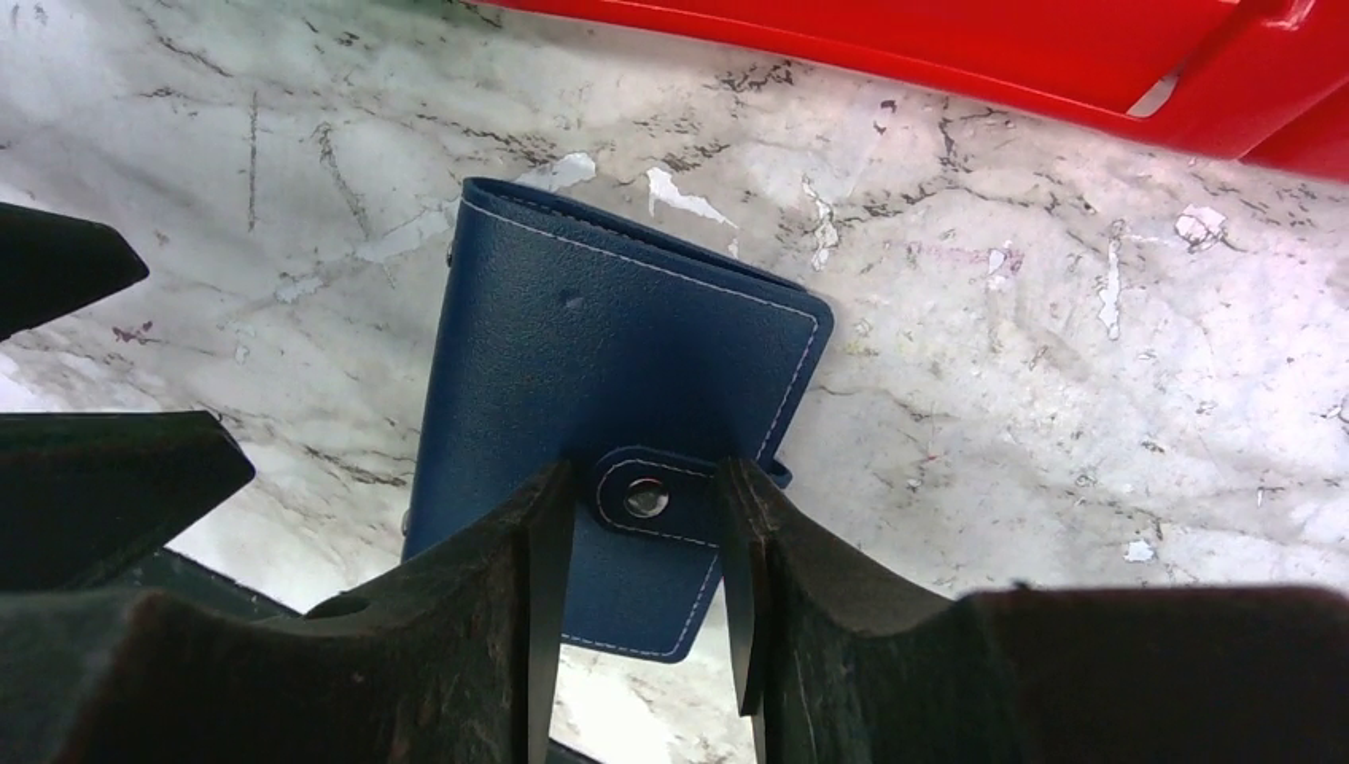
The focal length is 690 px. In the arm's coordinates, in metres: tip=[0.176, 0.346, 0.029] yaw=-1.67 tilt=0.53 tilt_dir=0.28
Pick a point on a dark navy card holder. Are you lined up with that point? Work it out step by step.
Dark navy card holder: pixel (630, 349)
Spot straight below the gripper: (648, 471)
Error right in the picture ~ -0.002 m
Error up in the picture ~ 0.029 m
Picture right, in the arm's axes = (cos(yaw), sin(yaw)) = (cos(-1.67), sin(-1.67)) = (-0.099, -0.995)
Picture up, in the arm's axes = (-sin(yaw), cos(yaw)) = (0.995, -0.099)
Move = error right * picture right + error up * picture up = -0.002 * (-0.099, -0.995) + 0.029 * (0.995, -0.099) = (0.029, -0.001) m
New position = tip + move = (0.176, 0.346) + (0.029, -0.001) = (0.205, 0.345) m
Distance to move = sqrt(0.029**2 + (-0.001)**2) = 0.029 m
Lined up (within 0.02 m)? 0.029 >= 0.02, so no
